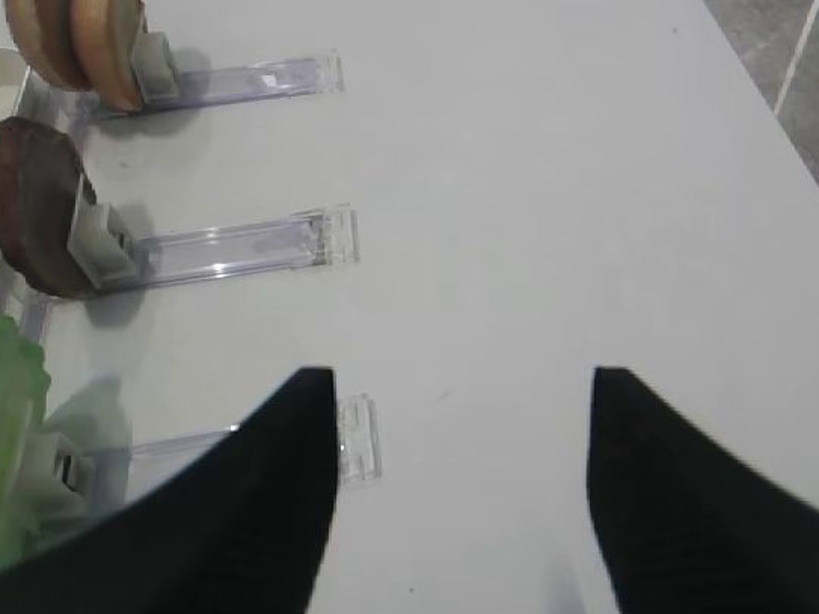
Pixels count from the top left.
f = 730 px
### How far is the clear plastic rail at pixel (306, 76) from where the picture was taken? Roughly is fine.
51 cm

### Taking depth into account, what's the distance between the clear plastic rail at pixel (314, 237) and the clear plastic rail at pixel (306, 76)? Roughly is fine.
15 cm

